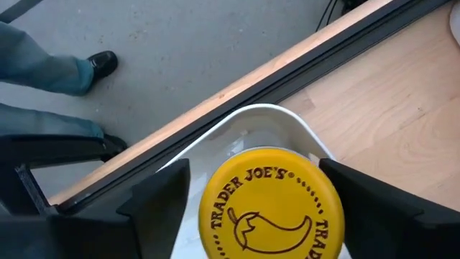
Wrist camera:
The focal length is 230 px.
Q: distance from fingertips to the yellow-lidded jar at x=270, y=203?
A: 3.4 cm
